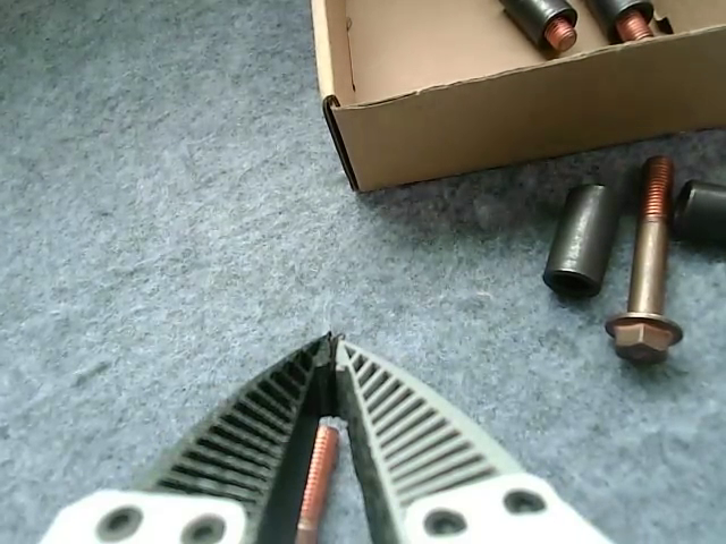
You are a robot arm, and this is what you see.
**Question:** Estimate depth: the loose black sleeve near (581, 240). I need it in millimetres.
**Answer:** about 163 mm

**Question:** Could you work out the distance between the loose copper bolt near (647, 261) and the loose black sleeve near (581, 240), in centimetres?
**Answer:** about 2.2 cm

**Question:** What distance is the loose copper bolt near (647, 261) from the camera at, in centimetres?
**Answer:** about 16.3 cm

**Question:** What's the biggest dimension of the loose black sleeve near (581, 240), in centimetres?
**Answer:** about 3.8 cm

